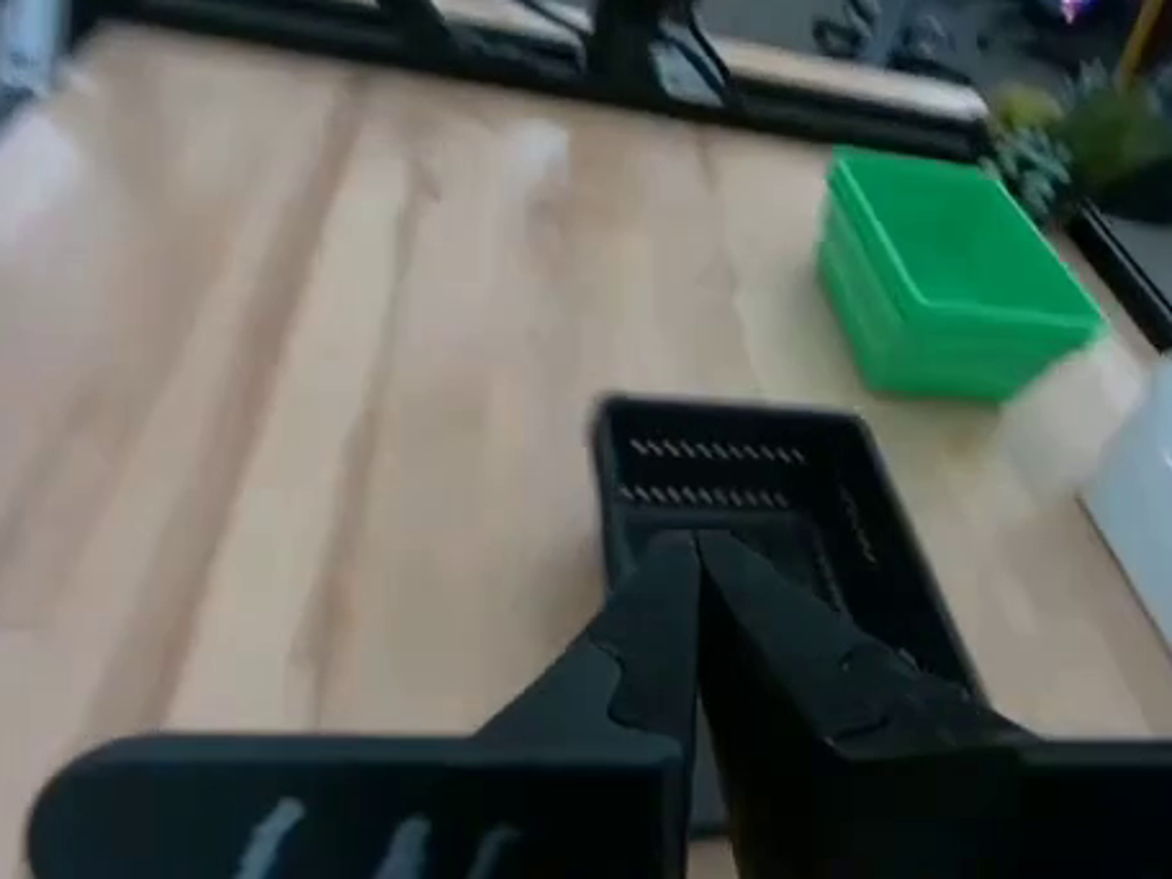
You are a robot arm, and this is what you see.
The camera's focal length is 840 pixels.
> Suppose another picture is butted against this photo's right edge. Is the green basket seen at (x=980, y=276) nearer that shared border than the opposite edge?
yes
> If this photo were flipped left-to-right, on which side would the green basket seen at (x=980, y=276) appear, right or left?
left
